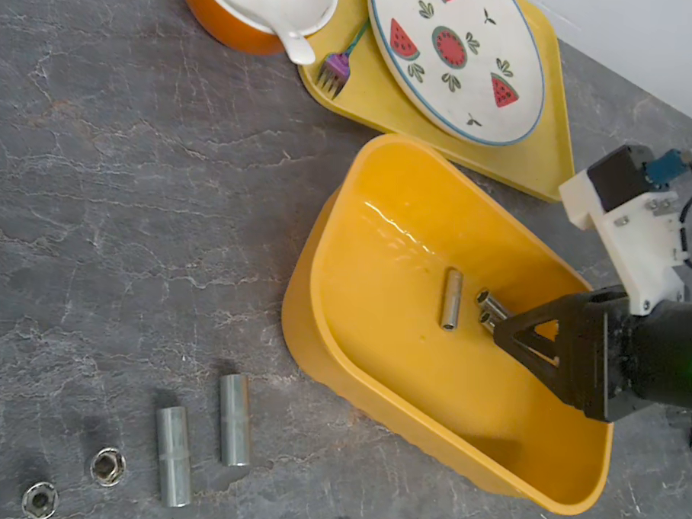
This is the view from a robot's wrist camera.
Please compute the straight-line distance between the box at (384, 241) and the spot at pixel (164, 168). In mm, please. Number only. 166
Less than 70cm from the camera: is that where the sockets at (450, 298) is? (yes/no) Yes
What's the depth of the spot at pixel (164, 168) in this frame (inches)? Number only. 12.4
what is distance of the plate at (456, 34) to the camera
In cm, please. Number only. 51.1
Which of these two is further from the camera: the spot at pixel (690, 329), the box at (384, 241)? box at (384, 241)
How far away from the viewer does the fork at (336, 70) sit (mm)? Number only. 411
